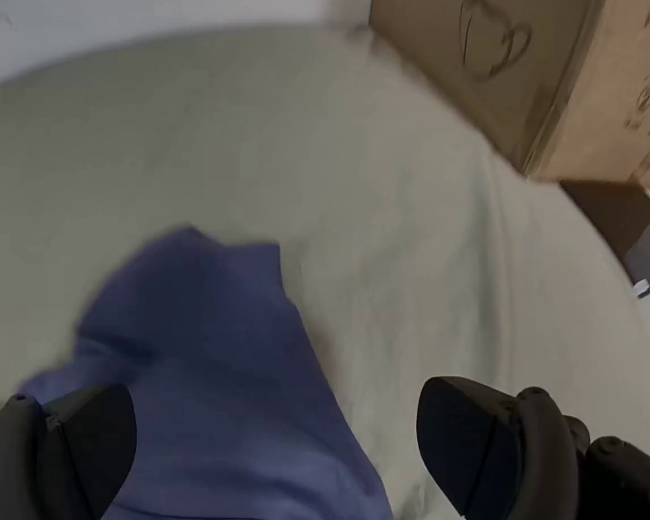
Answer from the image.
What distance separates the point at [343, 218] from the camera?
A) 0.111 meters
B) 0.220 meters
B
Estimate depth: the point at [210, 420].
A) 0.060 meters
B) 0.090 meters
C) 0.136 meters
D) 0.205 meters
C
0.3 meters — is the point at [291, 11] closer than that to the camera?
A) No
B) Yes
A
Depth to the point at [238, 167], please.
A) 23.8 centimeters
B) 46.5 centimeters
A
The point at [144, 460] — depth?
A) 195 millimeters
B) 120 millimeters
B
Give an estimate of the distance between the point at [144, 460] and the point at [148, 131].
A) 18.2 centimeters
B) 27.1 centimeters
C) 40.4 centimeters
B
